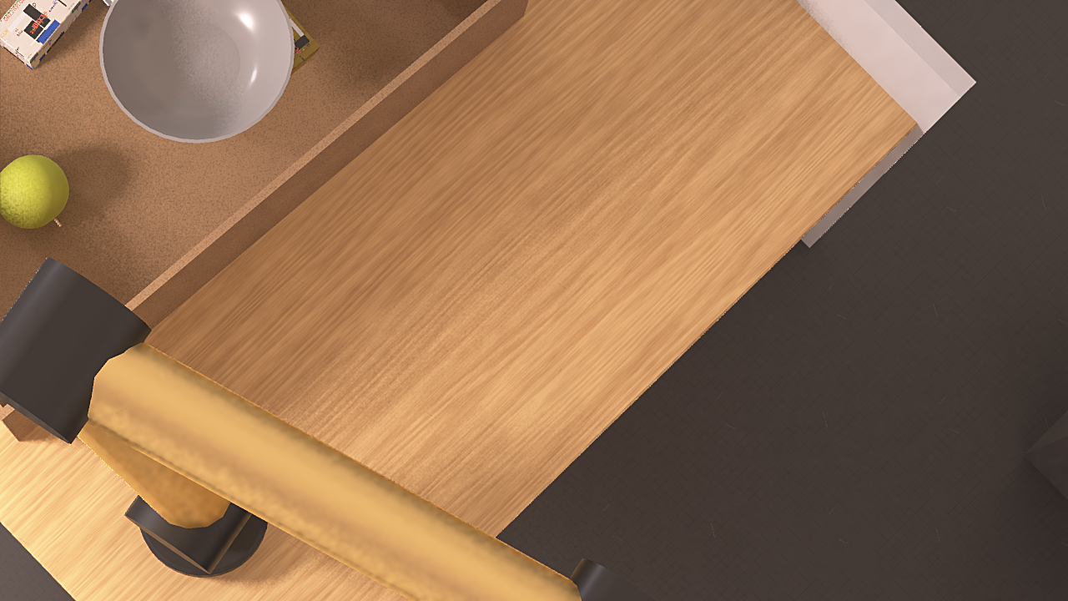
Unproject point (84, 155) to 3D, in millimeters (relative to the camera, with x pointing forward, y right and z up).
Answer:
(2784, -405, 131)

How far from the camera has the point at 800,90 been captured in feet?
9.349

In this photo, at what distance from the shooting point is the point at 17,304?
2.091 meters

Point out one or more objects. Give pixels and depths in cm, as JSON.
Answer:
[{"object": "bowl", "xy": [196, 63], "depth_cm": 268.7}]

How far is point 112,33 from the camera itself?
265.6cm

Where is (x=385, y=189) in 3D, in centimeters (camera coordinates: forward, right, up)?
(280.4, -13.5, 10.1)

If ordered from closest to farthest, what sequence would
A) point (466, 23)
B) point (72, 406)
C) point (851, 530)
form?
point (72, 406) → point (466, 23) → point (851, 530)

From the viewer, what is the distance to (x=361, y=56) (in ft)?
9.246

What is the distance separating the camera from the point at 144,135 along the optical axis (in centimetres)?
279.1

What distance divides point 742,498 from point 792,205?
2.219 ft

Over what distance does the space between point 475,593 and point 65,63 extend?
86.0cm

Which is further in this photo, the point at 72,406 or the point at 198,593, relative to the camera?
the point at 198,593

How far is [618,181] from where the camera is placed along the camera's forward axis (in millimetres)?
2823

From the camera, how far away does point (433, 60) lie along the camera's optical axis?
2.668 m

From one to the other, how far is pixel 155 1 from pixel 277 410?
0.381m

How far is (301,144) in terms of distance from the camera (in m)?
2.801

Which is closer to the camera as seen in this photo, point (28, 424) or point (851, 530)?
point (28, 424)

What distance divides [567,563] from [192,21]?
0.953 meters
